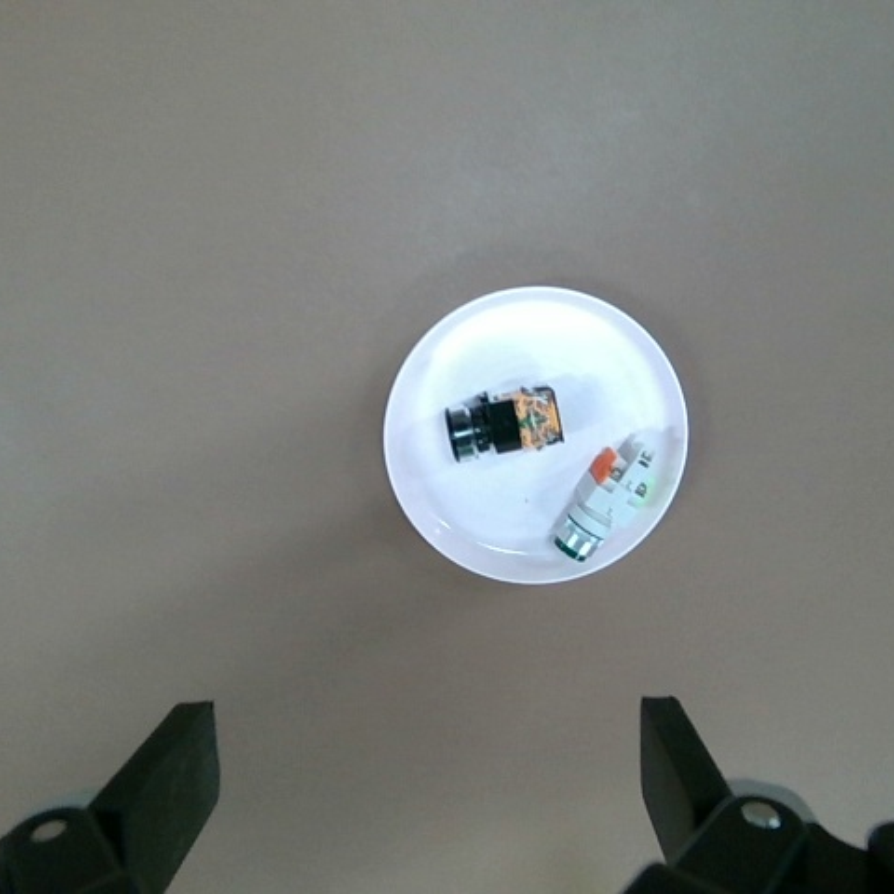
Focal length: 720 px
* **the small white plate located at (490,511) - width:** 7 in
